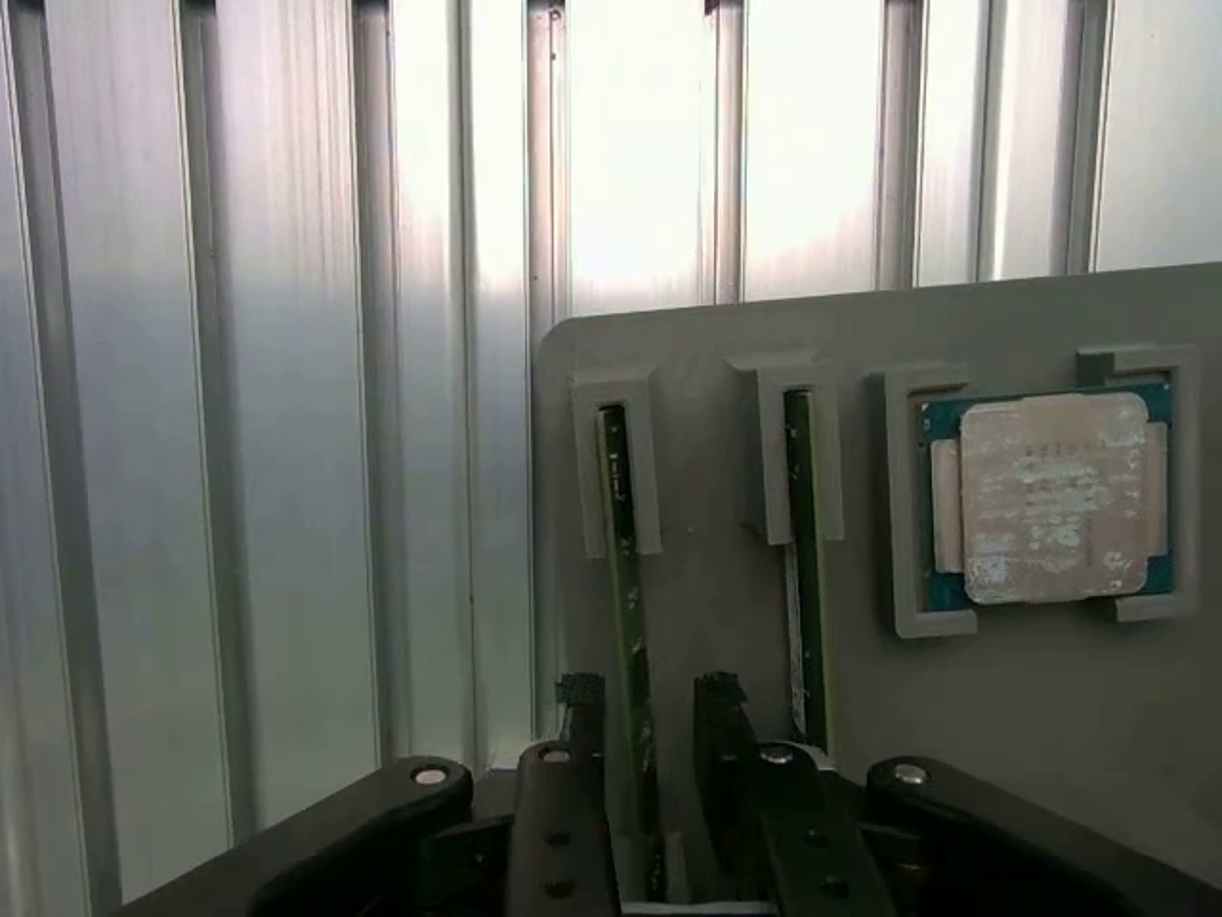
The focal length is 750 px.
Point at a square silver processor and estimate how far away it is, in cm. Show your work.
Position in the image: (1054, 476)
Opposite edges: (1052, 396), (1060, 601)
Span in the image = sqrt((1060 - 1052)^2 + (601 - 396)^2) = 205 px
True span: about 4.3 cm
Distance = focal length * true span / span in the image = 750 * 4.3 / 205 = 15.7 cm
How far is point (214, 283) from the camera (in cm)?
17.9
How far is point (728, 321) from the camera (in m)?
0.168
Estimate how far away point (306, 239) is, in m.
0.177
